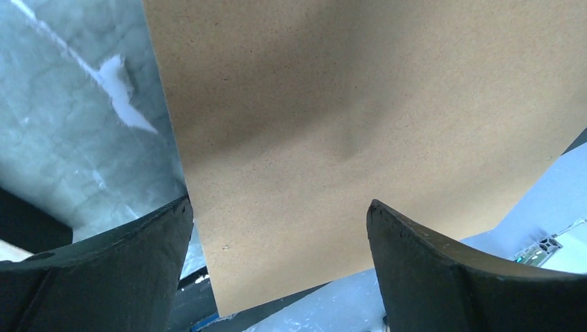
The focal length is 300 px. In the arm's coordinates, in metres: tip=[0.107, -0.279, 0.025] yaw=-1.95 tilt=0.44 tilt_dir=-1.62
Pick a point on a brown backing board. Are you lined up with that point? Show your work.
Brown backing board: pixel (400, 102)
Where the gripper would land: (273, 189)
Error right in the picture ≈ 0.066 m
Error up in the picture ≈ 0.039 m
Picture right, in the arm's axes = (cos(yaw), sin(yaw)) = (cos(-1.95), sin(-1.95)) = (-0.370, -0.929)
Picture up, in the arm's axes = (-sin(yaw), cos(yaw)) = (0.929, -0.370)
Move = error right * picture right + error up * picture up = 0.066 * (-0.370, -0.929) + 0.039 * (0.929, -0.370) = (0.012, -0.076) m
New position = tip + move = (0.107, -0.279) + (0.012, -0.076) = (0.119, -0.355) m
Distance to move = sqrt(0.012^2 + (-0.076)^2) = 0.077 m
Lined up (within 0.02 m)? 0.077 >= 0.02, so no
